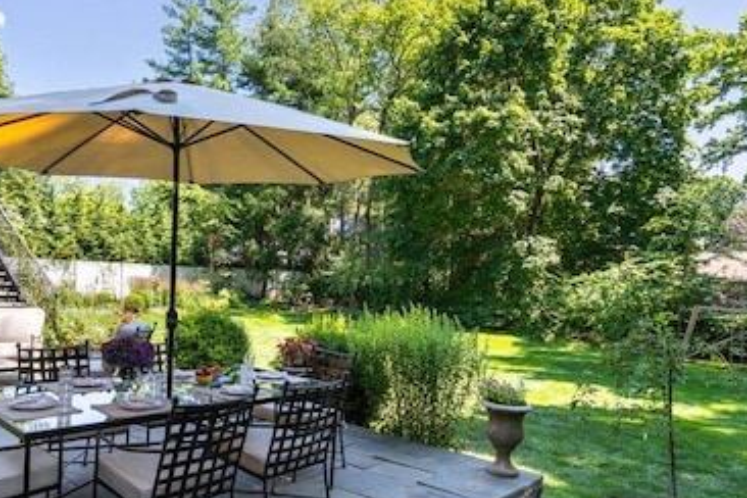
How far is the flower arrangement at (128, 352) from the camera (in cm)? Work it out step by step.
Opposite edges: (101, 351), (155, 354)
True size ~ 32.2 cm
Size in the image = sqrt((155 - 101)**2 + (354 - 351)**2) = 54 px
Focal length ~ 610 px
Distance = focal length * true size / size in the image = 610 * 32.2 / 54 = 363.7 cm
